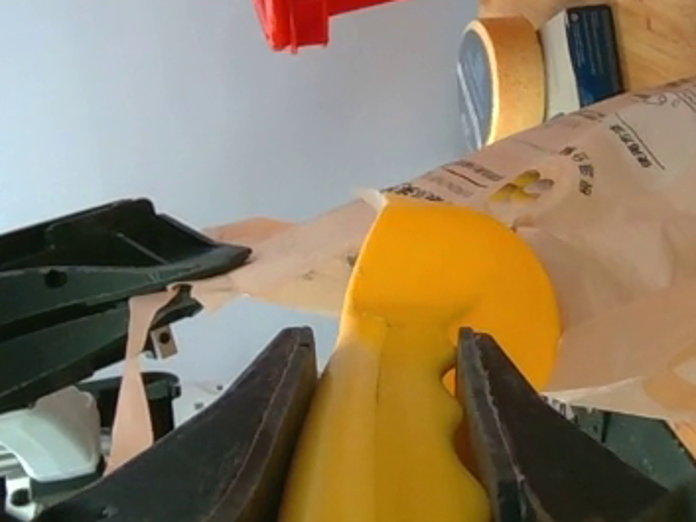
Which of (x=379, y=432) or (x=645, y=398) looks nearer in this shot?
(x=379, y=432)

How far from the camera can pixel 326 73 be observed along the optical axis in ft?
2.981

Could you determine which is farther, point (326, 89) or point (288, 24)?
point (326, 89)

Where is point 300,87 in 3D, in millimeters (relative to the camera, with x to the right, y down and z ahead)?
(-50, -187, 910)

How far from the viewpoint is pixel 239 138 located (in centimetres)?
92.6

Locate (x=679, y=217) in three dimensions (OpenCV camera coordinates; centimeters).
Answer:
(10.0, -1.3, 25.0)

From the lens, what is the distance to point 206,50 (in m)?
0.873

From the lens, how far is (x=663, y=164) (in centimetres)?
25.5

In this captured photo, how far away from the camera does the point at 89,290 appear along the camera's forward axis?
0.359 metres

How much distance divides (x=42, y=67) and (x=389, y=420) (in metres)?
0.835

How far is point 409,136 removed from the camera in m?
0.960

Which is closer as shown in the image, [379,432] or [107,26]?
[379,432]

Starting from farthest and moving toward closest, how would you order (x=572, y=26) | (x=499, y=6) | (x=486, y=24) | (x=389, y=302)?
(x=499, y=6) > (x=486, y=24) > (x=572, y=26) > (x=389, y=302)

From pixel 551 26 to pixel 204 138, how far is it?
45.5 cm

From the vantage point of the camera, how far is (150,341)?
41.5cm

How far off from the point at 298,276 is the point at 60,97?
649 millimetres

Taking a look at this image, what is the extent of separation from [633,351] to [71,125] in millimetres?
753

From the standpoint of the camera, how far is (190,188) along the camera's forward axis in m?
0.943

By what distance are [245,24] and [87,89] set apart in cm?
17.4

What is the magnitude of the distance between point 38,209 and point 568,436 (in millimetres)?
909

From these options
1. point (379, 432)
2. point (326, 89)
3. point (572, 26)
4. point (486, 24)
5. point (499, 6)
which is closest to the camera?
point (379, 432)

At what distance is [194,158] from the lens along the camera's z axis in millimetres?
928

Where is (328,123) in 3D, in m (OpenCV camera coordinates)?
(-0.020, -0.153, 0.935)
